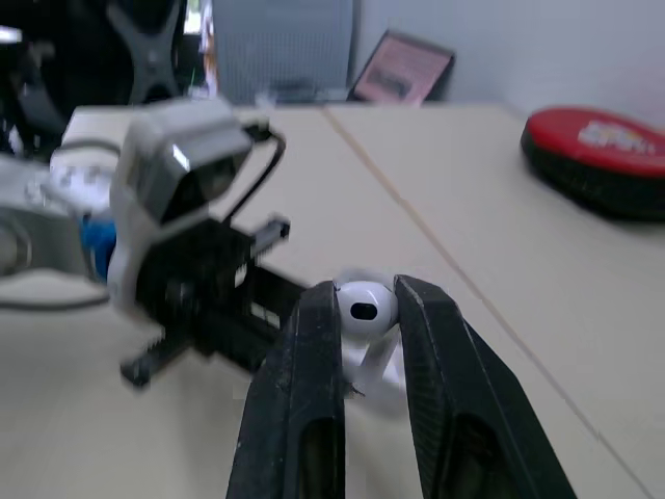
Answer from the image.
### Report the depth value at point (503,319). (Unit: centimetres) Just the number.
33.9

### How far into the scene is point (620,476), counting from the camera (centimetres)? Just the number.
23.6

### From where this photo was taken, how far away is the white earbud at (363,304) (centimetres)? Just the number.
9.7

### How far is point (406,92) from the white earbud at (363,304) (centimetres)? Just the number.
103.4

